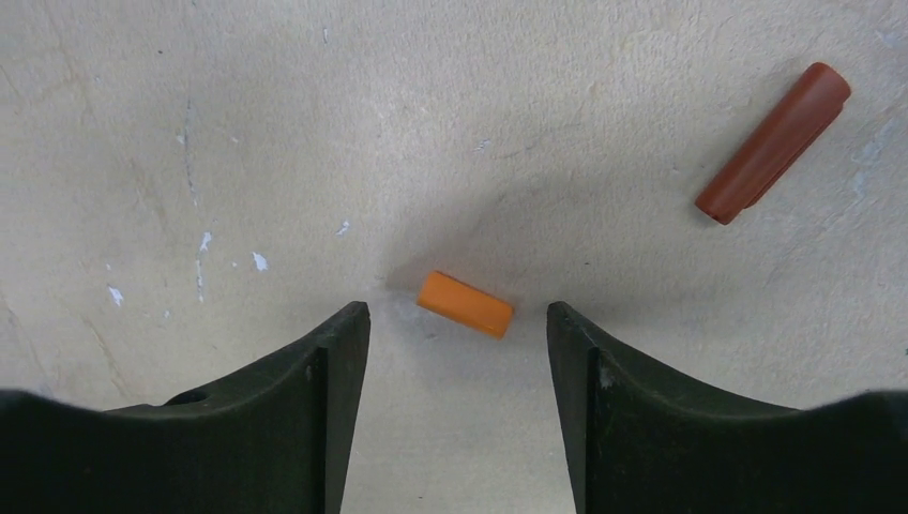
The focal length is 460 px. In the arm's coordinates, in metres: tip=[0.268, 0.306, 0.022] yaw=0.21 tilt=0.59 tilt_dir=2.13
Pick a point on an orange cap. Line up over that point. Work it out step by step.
Orange cap: at (465, 303)
Spot straight below the gripper: (459, 309)
Offset right in the picture: about 0.002 m
Offset up in the picture: about 0.003 m
Picture right, in the arm's axes = (cos(yaw), sin(yaw)) = (cos(0.21), sin(0.21)) = (0.978, 0.208)
Picture up, in the arm's axes = (-sin(yaw), cos(yaw)) = (-0.208, 0.978)
Move = offset right * picture right + offset up * picture up = 0.002 * (0.978, 0.208) + 0.003 * (-0.208, 0.978) = (0.001, 0.003) m
Goal = tip + move = (0.268, 0.306) + (0.001, 0.003) = (0.269, 0.309) m
Length of the move = sqrt(0.001^2 + 0.003^2) = 0.003 m
Lined up already (within 0.02 m)? 0.003 < 0.02, so yes
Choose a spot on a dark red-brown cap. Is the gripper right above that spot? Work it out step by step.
Dark red-brown cap: at (773, 142)
Spot straight below the gripper: (459, 309)
Offset right in the picture: about 0.082 m
Offset up in the picture: about 0.055 m
Picture right, in the arm's axes = (cos(yaw), sin(yaw)) = (cos(0.21), sin(0.21)) = (0.978, 0.208)
Picture up, in the arm's axes = (-sin(yaw), cos(yaw)) = (-0.208, 0.978)
Move = offset right * picture right + offset up * picture up = 0.082 * (0.978, 0.208) + 0.055 * (-0.208, 0.978) = (0.069, 0.071) m
Goal = tip + move = (0.268, 0.306) + (0.069, 0.071) = (0.337, 0.377) m
Length of the move = sqrt(0.069^2 + 0.071^2) = 0.099 m
Lined up (within 0.02 m)? 0.099 >= 0.02, so no
